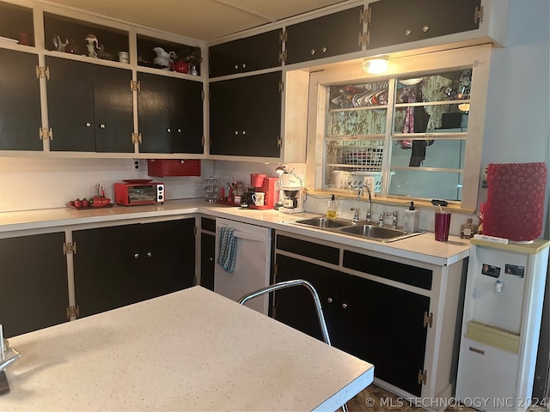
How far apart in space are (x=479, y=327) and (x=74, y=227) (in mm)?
2690

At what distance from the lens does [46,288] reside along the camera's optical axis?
2752 millimetres

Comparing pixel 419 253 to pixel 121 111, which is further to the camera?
pixel 121 111

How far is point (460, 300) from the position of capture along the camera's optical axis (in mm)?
2268

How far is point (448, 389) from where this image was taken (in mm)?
2293

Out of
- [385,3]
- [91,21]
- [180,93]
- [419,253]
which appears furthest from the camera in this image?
[180,93]

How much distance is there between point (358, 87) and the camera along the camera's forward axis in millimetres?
3102

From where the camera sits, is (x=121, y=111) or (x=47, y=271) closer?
(x=47, y=271)

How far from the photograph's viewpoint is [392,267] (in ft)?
7.29

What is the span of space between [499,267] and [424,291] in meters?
0.41

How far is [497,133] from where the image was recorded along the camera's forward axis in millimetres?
2367

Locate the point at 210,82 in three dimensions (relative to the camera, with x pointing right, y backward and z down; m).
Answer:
(-0.61, -3.75, -1.17)

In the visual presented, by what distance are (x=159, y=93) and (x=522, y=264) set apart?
9.79 feet

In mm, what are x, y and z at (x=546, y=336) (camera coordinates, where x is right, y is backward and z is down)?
(1529, -2225, 737)

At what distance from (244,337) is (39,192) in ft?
9.00

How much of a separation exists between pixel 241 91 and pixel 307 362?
2788mm

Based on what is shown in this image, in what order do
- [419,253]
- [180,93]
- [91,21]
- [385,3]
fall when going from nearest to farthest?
[419,253] → [385,3] → [91,21] → [180,93]

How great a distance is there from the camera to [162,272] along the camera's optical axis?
11.0ft

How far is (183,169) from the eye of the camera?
3834mm

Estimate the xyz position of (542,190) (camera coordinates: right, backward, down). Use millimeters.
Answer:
(1358, -2008, -76)

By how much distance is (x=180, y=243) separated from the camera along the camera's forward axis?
135 inches

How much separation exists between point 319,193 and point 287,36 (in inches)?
49.4

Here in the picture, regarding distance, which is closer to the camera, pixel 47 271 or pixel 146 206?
pixel 47 271
